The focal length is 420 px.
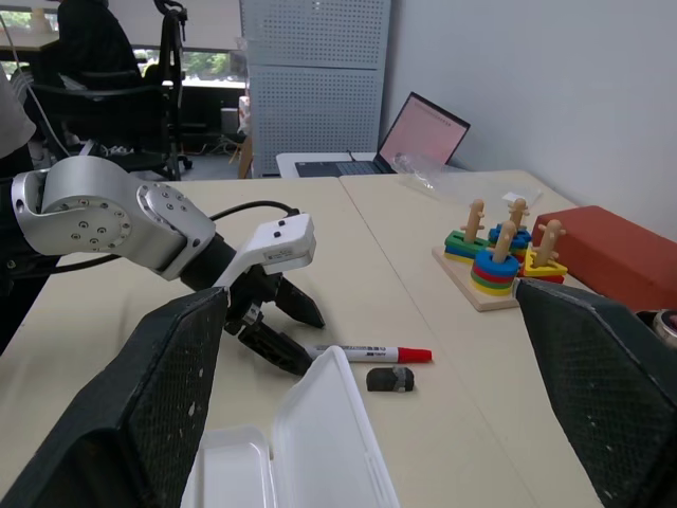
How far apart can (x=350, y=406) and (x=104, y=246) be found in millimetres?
201

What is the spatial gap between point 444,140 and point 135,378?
1.094 meters

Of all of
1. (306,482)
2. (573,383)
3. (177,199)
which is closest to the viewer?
(573,383)

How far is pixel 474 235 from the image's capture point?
52.0cm

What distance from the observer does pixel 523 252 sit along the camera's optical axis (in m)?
0.522

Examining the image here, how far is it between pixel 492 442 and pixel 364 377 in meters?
0.112

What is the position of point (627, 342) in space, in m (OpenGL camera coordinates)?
(0.048, -0.014, -0.067)

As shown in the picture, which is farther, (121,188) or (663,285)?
(663,285)

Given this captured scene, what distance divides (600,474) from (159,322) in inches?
3.21

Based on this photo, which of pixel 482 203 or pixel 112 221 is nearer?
pixel 112 221

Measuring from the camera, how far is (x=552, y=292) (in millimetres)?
88

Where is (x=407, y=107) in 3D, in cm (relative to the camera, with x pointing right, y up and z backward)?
(22.9, 45.3, -128.0)

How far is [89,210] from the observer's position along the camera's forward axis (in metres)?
0.270

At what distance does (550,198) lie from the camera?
757 mm

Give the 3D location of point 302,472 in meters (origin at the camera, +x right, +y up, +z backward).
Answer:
(-0.020, -0.140, -0.265)

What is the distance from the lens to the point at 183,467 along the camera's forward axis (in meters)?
0.072

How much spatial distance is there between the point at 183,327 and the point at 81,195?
0.235m

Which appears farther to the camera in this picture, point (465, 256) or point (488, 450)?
point (465, 256)

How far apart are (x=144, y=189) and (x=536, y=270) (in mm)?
413

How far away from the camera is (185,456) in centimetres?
7.3

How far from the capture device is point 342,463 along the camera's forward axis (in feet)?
0.739

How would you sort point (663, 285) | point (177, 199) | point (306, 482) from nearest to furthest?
1. point (306, 482)
2. point (177, 199)
3. point (663, 285)

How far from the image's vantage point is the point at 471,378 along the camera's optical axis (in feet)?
1.227
